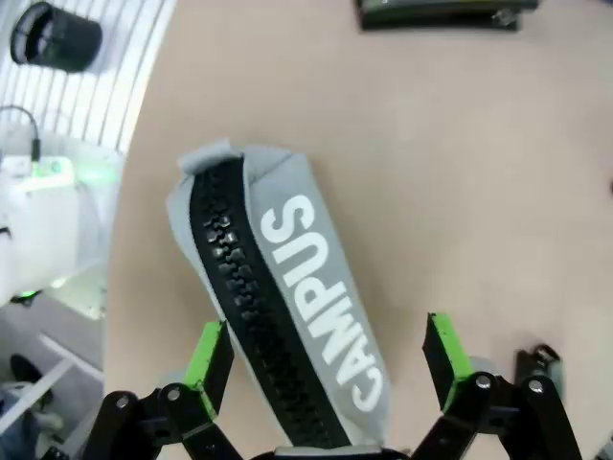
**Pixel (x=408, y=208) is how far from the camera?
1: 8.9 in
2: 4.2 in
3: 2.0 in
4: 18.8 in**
1

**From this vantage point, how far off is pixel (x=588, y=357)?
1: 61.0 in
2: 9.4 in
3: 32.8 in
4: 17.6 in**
2

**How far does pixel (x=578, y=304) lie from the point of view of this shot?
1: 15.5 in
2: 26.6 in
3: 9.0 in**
3

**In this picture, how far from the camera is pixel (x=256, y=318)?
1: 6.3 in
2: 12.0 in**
1

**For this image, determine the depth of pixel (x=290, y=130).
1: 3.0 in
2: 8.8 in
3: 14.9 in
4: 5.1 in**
2

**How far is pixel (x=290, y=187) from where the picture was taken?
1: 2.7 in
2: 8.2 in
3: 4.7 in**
2

